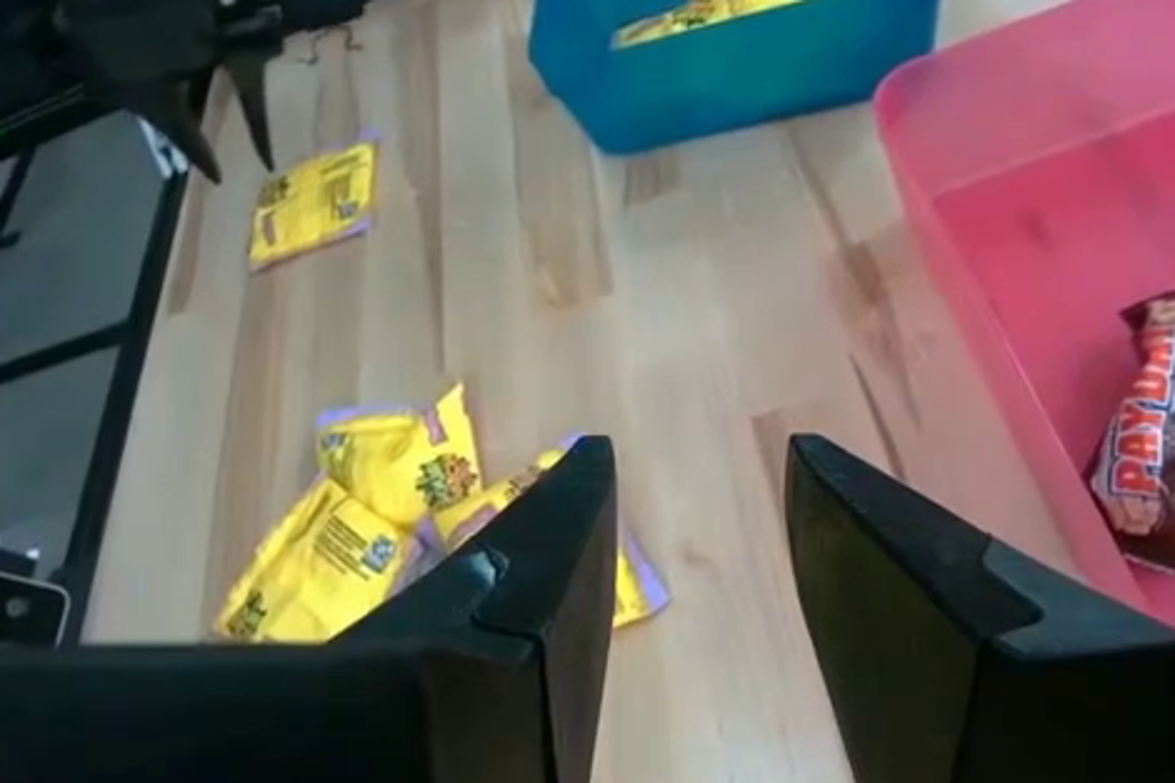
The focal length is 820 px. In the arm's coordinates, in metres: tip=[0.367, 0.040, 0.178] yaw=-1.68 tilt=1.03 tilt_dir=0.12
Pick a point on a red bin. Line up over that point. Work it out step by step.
Red bin: pixel (1023, 81)
Where the gripper would land: (887, 730)
Gap right in the image ≈ 0.091 m
Gap up in the image ≈ 0.210 m
Image right, in the arm's axes = (cos(yaw), sin(yaw)) = (cos(-1.68), sin(-1.68)) = (-0.109, -0.994)
Image up, in the arm's axes = (-sin(yaw), cos(yaw)) = (0.994, -0.109)
Move = gap right × image right + gap up × image up = 0.091 × (-0.109, -0.994) + 0.210 × (0.994, -0.109) = (0.199, -0.113) m
Goal = tip + move = (0.367, 0.040) + (0.199, -0.113) = (0.566, -0.073) m
Distance to move = √(0.199² + (-0.113)²) = 0.229 m
Lined up before the move (within 0.02 m)? 0.229 ≥ 0.02, so no
